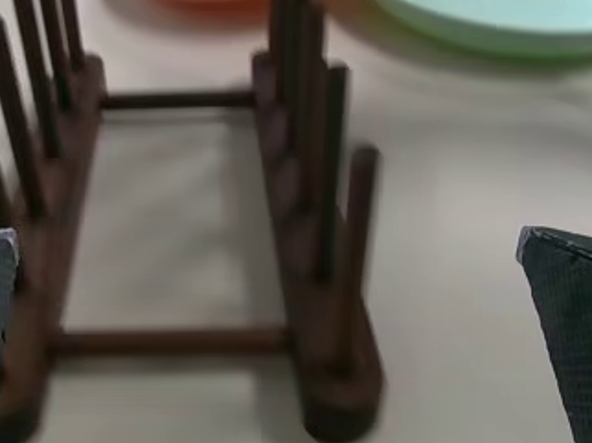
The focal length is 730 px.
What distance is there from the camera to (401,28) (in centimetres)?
42.6

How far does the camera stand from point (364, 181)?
196 millimetres

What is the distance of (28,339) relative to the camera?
0.705ft

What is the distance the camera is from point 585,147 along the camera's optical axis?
34.2cm

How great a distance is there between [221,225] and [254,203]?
2.0 centimetres

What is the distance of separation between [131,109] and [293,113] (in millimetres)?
101

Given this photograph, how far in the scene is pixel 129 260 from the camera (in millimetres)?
267

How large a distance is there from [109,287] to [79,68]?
121 mm

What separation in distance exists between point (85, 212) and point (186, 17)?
184mm

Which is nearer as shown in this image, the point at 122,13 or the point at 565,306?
the point at 565,306

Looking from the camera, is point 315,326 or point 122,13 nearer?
point 315,326

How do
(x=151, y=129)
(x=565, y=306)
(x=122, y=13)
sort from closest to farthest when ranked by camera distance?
(x=565, y=306)
(x=151, y=129)
(x=122, y=13)

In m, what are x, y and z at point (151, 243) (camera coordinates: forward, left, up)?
(0.276, 0.056, -0.009)

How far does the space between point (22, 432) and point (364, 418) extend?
98 mm

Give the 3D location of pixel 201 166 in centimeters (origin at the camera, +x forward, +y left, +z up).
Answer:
(31.6, 4.2, 2.4)

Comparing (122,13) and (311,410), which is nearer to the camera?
(311,410)

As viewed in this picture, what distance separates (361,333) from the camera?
225 millimetres

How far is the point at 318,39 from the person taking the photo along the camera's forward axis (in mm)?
233

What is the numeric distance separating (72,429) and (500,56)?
0.302 metres

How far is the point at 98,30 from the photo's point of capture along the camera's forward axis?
0.409 metres

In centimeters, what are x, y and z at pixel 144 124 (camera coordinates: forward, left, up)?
(33.8, 7.2, 4.6)

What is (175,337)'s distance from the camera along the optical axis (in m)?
0.233

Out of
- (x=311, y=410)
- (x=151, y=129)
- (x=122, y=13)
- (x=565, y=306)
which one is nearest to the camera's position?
(x=565, y=306)
